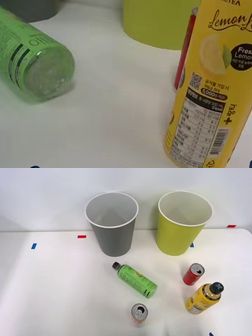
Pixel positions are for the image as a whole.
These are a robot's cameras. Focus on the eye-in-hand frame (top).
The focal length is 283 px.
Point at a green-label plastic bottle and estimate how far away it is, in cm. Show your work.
Position in the image: (22, 50)
Endpoints: (2, 78), (34, 27)
Size in the image = sqrt((34 - 2)^2 + (78 - 27)^2) = 60 px
Real size: about 6.3 cm
Distance from the camera = focal length * real size / size in the image = 283 * 6.3 / 60 = 29.7 cm
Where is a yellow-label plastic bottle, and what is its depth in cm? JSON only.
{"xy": [231, 53], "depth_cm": 18.5}
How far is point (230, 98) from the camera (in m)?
0.20
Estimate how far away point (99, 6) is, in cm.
61.1
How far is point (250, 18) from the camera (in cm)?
17.2
